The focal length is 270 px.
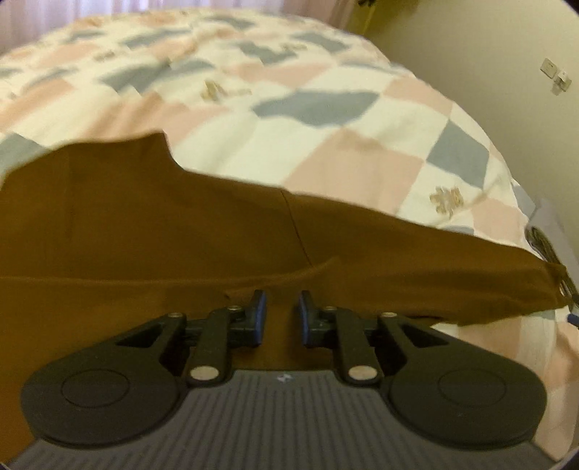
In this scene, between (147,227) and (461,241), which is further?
(461,241)

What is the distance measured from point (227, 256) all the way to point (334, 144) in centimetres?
18.8

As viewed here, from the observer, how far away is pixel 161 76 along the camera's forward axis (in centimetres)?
30.0

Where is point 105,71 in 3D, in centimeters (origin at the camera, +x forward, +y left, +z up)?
(27.9, 27.1, 23.8)

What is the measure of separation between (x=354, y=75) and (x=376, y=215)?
1.043ft

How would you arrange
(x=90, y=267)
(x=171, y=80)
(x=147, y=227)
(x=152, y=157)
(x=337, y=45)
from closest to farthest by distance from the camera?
(x=90, y=267) → (x=147, y=227) → (x=152, y=157) → (x=171, y=80) → (x=337, y=45)

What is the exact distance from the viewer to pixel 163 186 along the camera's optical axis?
0.642ft

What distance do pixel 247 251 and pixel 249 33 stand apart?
0.637m

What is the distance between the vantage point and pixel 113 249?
0.508 feet

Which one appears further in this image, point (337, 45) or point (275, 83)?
point (337, 45)

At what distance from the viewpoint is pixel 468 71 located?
1.055 metres

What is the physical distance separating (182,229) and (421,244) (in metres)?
0.209

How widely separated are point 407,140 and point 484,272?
8.26 inches

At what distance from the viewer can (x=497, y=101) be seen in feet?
3.212

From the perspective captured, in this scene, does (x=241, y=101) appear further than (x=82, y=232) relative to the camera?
Yes

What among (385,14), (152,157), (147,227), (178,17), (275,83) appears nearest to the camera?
(147,227)

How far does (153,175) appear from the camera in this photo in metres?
0.198

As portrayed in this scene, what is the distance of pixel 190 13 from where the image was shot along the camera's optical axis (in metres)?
0.555

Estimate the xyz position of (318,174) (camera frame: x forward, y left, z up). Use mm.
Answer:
(260, -32, 56)

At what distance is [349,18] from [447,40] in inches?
24.59

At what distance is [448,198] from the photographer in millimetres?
311

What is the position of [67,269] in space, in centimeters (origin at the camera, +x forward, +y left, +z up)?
(13.4, 14.7, -2.6)

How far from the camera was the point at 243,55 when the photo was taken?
1.404 ft
